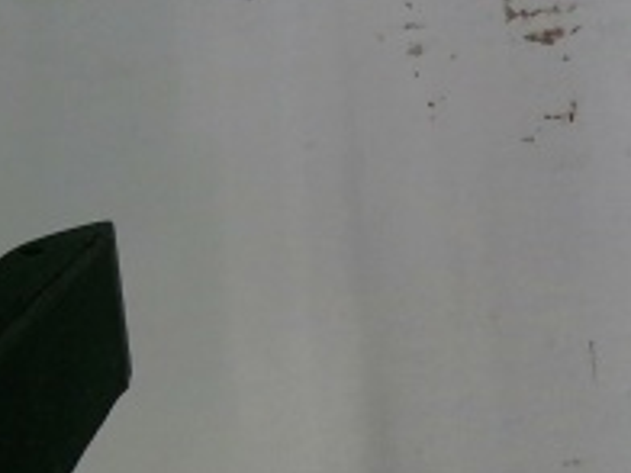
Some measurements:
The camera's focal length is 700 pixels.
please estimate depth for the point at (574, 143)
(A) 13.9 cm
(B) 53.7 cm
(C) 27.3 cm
C
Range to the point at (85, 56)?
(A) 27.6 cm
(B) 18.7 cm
A
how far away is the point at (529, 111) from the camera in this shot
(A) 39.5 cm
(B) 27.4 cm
B
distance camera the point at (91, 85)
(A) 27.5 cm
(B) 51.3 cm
A
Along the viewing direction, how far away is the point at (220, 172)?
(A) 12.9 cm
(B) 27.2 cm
B
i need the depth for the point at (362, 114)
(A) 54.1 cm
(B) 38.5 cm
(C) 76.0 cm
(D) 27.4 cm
D
